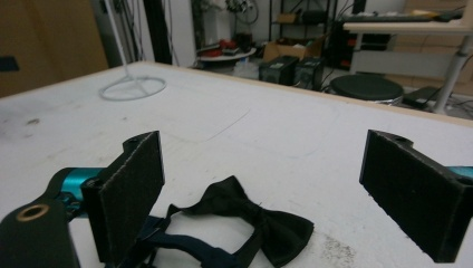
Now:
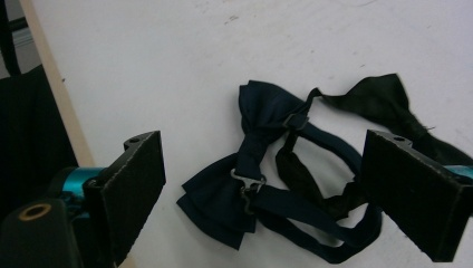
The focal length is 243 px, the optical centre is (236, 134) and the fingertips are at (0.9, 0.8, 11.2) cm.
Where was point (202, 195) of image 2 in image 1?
out of view
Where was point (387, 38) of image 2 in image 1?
[229, 155]
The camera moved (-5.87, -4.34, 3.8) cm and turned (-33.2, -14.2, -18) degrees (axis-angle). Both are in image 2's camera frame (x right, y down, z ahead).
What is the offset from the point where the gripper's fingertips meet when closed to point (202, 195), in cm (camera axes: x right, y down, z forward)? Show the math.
Same point in image 1: out of view, so can't triangulate
Depth ≈ 15.1 cm
Right of the camera = (x - centre x) · depth / focal length = (202 - 236) · 15.1 / 243 = -2.1 cm
Down from the camera = (y - centre y) · depth / focal length = (195 - 134) · 15.1 / 243 = 3.8 cm
Offset = (right, down, depth) - fingertips = (-2.1, 3.8, 15.1) - (0.9, 0.8, 11.2) = (-3.0, 3.0, 3.9) cm
If I closed now, would that point be between the fingertips? no
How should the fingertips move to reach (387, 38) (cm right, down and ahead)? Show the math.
Same point in image 1: (229, 155)
Lens distortion: small
With the camera's turn undone = (229, 155) rotated by (33.2, 14.2, 18) degrees = (312, 11)
Parallax in x = 312 - 387 = -75 px
Pixels from centre = 312 - 236 = 76 px
Depth = (focal length · move right - pixels from centre · move ahead) / parallax = (243 · (-5.87) - 76 · 3.8) / (-75) = (-1426.41 - 288.8) / (-75) = -1715.21 / (-75) = 22.9 cm
Right of the camera ≈ 14.4 cm
Down from the camera ≈ -9.1 cm
Offset = (right, down, depth) - fingertips = (14.4, -9.1, 22.9) - (0.9, 0.8, 11.2) = (13.5, -9.9, 11.7) cm
If I closed now, would that point be between the fingertips? no
